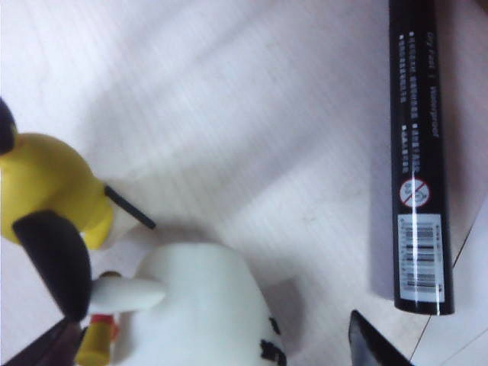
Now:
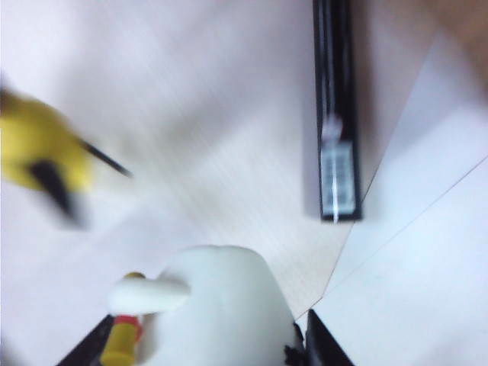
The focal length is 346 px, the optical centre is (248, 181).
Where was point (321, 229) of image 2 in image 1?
[393, 313]
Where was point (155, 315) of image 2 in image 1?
moved
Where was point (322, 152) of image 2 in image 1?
[402, 214]
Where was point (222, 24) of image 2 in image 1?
[277, 49]
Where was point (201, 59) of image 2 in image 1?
[249, 89]
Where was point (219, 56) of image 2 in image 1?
[272, 87]
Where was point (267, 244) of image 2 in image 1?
[319, 326]
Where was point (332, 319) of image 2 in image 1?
out of view
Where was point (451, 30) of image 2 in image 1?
out of view
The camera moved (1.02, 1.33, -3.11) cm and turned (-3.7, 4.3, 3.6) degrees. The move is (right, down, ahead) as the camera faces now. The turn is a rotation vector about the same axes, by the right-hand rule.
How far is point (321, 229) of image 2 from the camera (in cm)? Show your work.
In image 1: (393, 313)
Lens distortion: small
With the camera's turn undone = (393, 313) rotated by (3.7, -4.3, -3.6) degrees = (368, 277)
Parallax in y = 277 − 229 = 48 px
Pixels from centre = 277 − 181 = 96 px
Depth = (focal length × move down − pixels from centre × move ahead) / parallax = (346 × 1.33 − 96 × (-3.11)) / 48 = (460.18 − (-298.56)) / 48 = 758.74 / 48 = 15.8 cm
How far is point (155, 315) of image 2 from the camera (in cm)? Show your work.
In image 1: it moved, so can't triangulate
Estimated depth ≈ 8.3 cm
